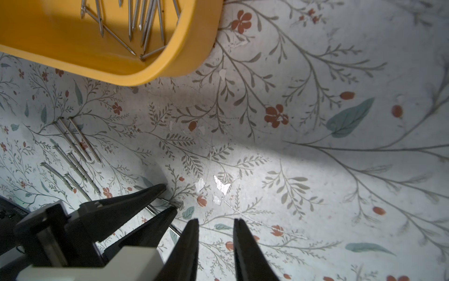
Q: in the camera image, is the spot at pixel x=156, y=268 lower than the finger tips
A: Yep
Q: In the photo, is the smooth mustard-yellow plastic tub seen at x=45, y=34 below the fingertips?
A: Nope
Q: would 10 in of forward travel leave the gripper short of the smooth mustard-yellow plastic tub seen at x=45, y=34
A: Nope
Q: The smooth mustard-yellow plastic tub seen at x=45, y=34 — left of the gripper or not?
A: Yep
